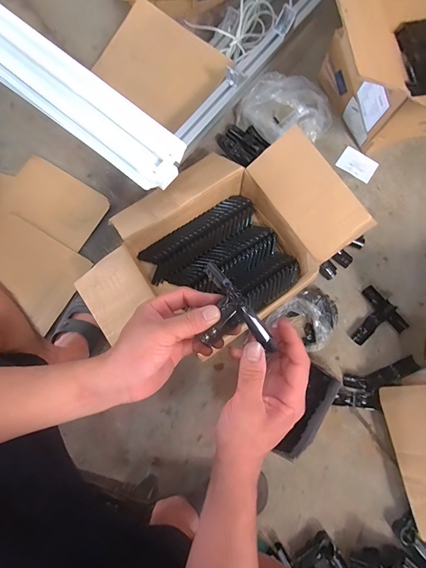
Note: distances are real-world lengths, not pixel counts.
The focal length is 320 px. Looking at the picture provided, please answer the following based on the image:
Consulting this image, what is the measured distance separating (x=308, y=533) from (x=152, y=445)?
14.95 inches

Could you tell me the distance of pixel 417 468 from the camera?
0.650 metres

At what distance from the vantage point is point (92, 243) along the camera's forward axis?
0.803 meters

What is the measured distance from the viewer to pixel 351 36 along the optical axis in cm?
55.8

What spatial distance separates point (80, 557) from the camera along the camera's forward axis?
46.0 centimetres

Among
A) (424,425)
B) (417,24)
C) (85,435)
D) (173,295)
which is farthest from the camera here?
(417,24)

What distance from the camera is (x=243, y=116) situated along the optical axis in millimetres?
865

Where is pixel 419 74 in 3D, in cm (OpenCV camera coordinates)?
(50.1, -50.8, 77.9)

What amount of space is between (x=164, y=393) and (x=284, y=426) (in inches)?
19.03

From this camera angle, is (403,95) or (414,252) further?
(414,252)

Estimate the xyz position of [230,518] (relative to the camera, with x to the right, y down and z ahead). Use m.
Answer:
(0.017, 0.222, 0.305)

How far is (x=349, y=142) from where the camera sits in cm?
88.6

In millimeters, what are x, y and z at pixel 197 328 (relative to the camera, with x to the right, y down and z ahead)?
(-16, 46, 336)

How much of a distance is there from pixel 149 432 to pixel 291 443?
1.037 ft

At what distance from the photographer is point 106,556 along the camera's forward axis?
1.548ft

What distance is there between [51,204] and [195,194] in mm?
399

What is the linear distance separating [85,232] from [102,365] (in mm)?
568

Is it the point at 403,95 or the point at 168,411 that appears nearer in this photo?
the point at 403,95

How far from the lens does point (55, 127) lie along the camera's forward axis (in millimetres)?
866

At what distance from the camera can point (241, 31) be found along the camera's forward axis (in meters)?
0.903

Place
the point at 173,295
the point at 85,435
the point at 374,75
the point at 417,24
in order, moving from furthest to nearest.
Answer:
the point at 417,24, the point at 85,435, the point at 374,75, the point at 173,295

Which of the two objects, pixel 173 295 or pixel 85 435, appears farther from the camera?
pixel 85 435

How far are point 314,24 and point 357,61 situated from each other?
1.843 ft
